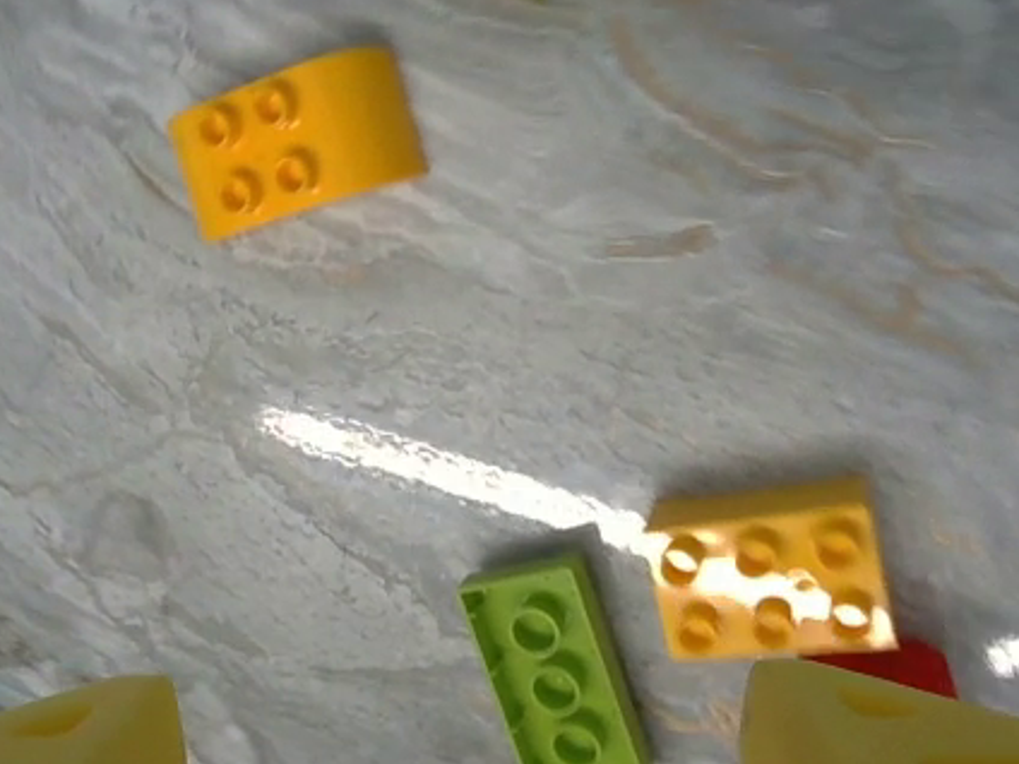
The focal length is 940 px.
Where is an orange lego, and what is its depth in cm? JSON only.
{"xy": [772, 575], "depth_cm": 19.9}
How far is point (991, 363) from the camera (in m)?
0.19
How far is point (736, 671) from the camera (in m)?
0.23
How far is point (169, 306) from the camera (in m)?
0.26
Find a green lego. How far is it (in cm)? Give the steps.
Location: (553, 681)
Edges: (500, 708), (624, 664)
Span in the image = √((624 - 500)² + (708 - 664)²) = 132 px
True span ≈ 3.4 cm
Depth = focal length · true span / span in the image = 940 · 3.4 / 132 = 24.2 cm
